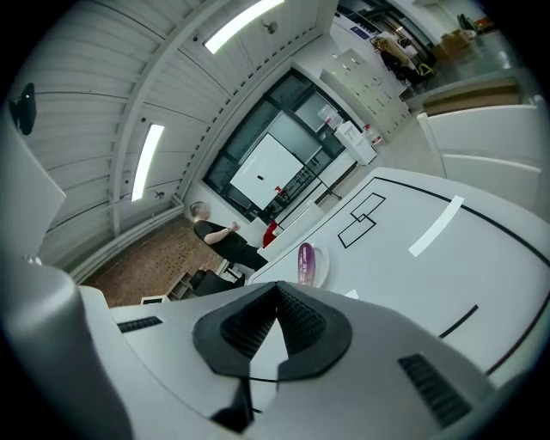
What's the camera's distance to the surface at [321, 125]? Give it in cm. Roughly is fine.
The camera sees the surface at [321, 125] at a depth of 243 cm.
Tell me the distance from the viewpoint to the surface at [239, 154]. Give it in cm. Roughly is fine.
The surface at [239, 154] has a depth from the camera of 290 cm.
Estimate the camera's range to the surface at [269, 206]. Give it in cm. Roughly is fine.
Along the camera's viewing axis, the surface at [269, 206] is 330 cm out.
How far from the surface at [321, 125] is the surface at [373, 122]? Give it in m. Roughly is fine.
The actual distance between the surface at [373, 122] and the surface at [321, 125] is close to 1.09 m.
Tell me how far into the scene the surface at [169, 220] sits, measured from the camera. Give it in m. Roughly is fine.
The surface at [169, 220] has a depth from the camera of 2.82 m.
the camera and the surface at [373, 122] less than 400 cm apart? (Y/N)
Y
